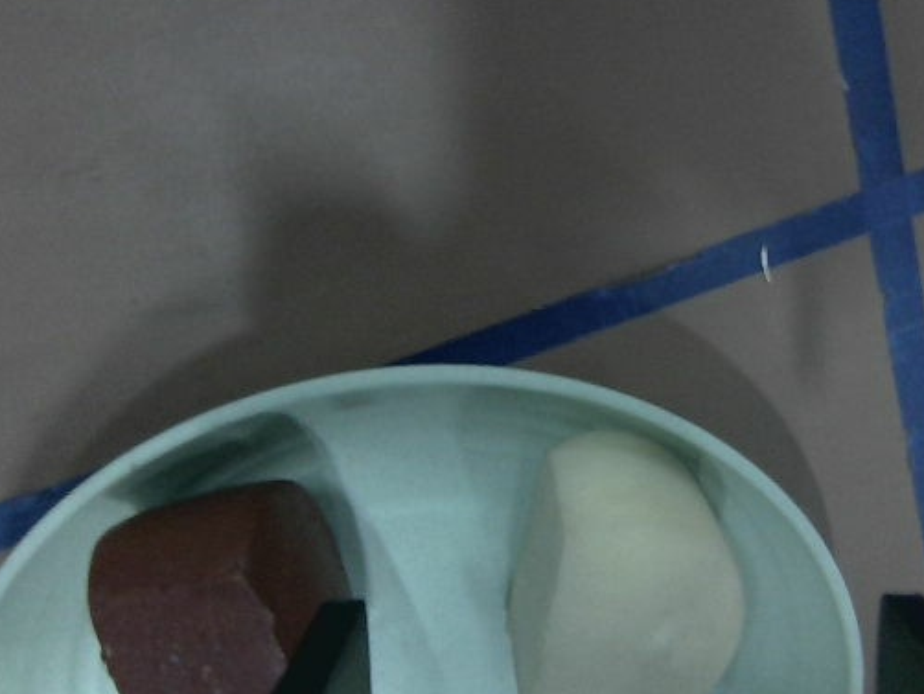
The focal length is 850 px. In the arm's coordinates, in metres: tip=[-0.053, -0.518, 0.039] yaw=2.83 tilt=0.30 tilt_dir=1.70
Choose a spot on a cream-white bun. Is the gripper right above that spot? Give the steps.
Cream-white bun: at (623, 578)
Going straight down, the gripper lands at: (617, 619)
Gap right in the image ≈ 0.001 m
Gap up in the image ≈ 0.010 m
Image right, in the arm's axes = (cos(yaw), sin(yaw)) = (cos(2.83), sin(2.83)) = (-0.952, 0.307)
Image up, in the arm's axes = (-sin(yaw), cos(yaw)) = (-0.307, -0.952)
Move = gap right * image right + gap up * image up = 0.001 * (-0.952, 0.307) + 0.010 * (-0.307, -0.952) = (-0.004, -0.009) m
Goal = tip + move = (-0.053, -0.518) + (-0.004, -0.009) = (-0.057, -0.527) m
Distance to move = sqrt((-0.004)^2 + (-0.009)^2) = 0.010 m
Lined up (within 0.02 m)? 0.010 < 0.02, so yes
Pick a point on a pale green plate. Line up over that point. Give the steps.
Pale green plate: at (435, 442)
Going straight down, the gripper lands at: (617, 619)
Gap right in the image ≈ -0.033 m
Gap up in the image ≈ 0.021 m
Image right, in the arm's axes = (cos(yaw), sin(yaw)) = (cos(2.83), sin(2.83)) = (-0.952, 0.307)
Image up, in the arm's axes = (-sin(yaw), cos(yaw)) = (-0.307, -0.952)
Move = gap right * image right + gap up * image up = -0.033 * (-0.952, 0.307) + 0.021 * (-0.307, -0.952) = (0.025, -0.030) m
Goal = tip + move = (-0.053, -0.518) + (0.025, -0.030) = (-0.028, -0.548) m
Distance to move = sqrt(0.025^2 + (-0.030)^2) = 0.039 m
Lined up before moving (within 0.02 m)? 0.039 >= 0.02, so no
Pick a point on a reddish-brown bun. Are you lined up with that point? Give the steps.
Reddish-brown bun: at (214, 606)
Going straight down, the gripper lands at: (617, 619)
Gap right in the image ≈ -0.070 m
Gap up in the image ≈ 0.013 m
Image right, in the arm's axes = (cos(yaw), sin(yaw)) = (cos(2.83), sin(2.83)) = (-0.952, 0.307)
Image up, in the arm's axes = (-sin(yaw), cos(yaw)) = (-0.307, -0.952)
Move = gap right * image right + gap up * image up = -0.070 * (-0.952, 0.307) + 0.013 * (-0.307, -0.952) = (0.063, -0.034) m
Goal = tip + move = (-0.053, -0.518) + (0.063, -0.034) = (0.010, -0.552) m
Distance to move = sqrt(0.063^2 + (-0.034)^2) = 0.072 m
Lined up (within 0.02 m)? 0.072 >= 0.02, so no
